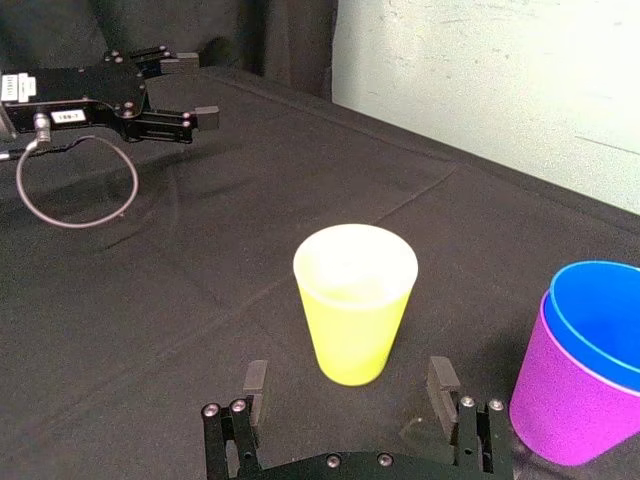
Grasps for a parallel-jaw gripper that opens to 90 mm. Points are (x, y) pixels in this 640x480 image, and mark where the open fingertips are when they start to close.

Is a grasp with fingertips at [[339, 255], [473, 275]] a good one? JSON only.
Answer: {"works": false, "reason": "finger_hits_object"}

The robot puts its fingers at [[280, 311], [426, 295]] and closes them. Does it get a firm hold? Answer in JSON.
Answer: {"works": true}

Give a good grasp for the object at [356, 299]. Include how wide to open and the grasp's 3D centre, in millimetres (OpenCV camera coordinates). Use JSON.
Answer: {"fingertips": [[279, 297], [429, 305]], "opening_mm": 84, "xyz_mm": [17, 31, 221]}

